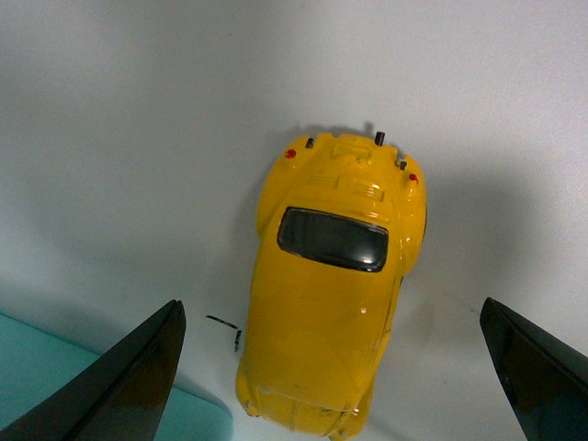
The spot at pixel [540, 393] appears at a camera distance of 7.8cm.
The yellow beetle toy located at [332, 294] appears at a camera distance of 8.5cm.
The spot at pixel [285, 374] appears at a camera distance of 9.4cm.
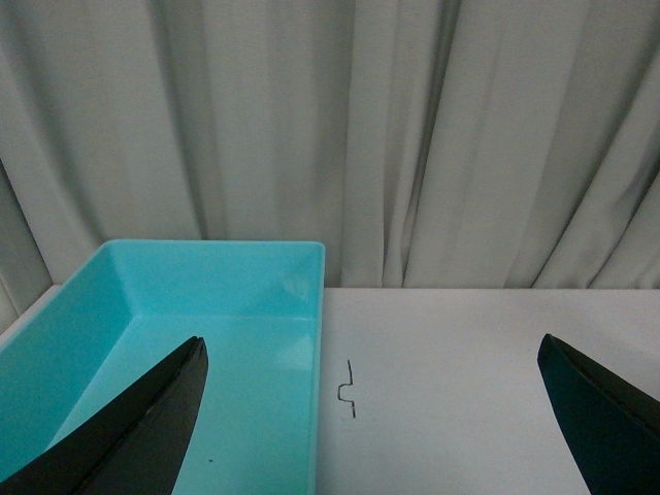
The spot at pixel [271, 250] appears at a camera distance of 44.9cm.
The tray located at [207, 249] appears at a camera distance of 45.1cm.
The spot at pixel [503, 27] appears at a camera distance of 36.0cm.
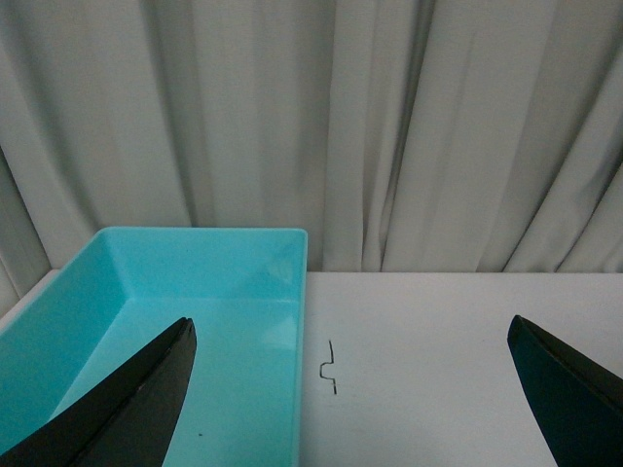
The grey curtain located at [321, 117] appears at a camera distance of 43.8cm.
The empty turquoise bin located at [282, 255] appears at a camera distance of 46.1cm.
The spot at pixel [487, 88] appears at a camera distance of 39.3cm.
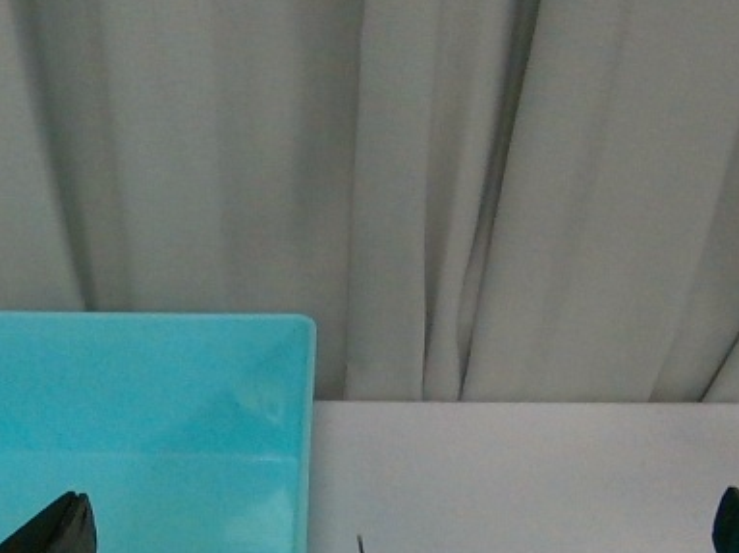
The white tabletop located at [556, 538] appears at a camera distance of 43.8cm.
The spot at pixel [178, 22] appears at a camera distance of 40.3cm.
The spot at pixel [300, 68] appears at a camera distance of 43.4cm.
